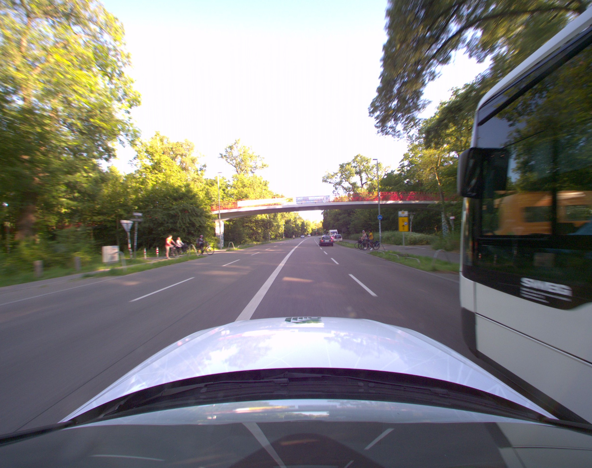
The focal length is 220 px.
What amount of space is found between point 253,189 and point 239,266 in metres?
37.8

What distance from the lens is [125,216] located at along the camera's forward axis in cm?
2364

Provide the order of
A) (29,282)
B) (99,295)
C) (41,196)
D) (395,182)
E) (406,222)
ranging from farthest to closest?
(395,182) → (41,196) → (406,222) → (29,282) → (99,295)

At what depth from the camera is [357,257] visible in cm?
1460

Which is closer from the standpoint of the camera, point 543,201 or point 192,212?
point 543,201

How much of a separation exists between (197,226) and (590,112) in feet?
88.2

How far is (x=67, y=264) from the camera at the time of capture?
13.1m

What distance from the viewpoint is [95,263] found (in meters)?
13.5

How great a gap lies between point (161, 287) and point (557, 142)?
837 cm

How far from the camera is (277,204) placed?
31802 millimetres

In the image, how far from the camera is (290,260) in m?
13.5

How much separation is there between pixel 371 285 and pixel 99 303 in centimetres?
696

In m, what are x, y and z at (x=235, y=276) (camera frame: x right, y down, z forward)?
(-2.42, 1.63, 8.28)

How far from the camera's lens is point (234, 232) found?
37.6 meters

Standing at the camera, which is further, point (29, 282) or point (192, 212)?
point (192, 212)

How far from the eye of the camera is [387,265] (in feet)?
35.2

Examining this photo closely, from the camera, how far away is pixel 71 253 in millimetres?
13435

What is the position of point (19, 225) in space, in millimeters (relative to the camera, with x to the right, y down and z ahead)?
(-20442, -516, 16156)

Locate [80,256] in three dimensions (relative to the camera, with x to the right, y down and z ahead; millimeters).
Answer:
(-13874, 1480, 13999)

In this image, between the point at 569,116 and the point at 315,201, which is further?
the point at 315,201

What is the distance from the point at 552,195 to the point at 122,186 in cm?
3535

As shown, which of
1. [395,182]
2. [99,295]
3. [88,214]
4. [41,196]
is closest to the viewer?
[99,295]

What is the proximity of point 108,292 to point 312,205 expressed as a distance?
27.0m
